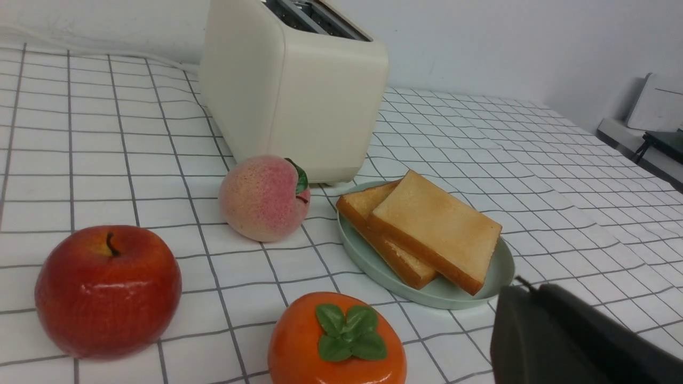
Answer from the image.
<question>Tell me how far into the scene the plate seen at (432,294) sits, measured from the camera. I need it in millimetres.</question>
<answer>442 mm</answer>
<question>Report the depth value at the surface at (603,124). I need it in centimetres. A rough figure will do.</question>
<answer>136 cm</answer>
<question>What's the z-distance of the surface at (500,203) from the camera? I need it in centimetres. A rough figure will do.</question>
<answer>66 cm</answer>
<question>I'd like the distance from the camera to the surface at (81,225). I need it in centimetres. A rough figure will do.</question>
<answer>39 cm</answer>
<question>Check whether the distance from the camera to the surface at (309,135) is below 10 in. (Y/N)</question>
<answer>N</answer>
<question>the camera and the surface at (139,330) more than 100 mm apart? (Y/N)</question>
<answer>Y</answer>
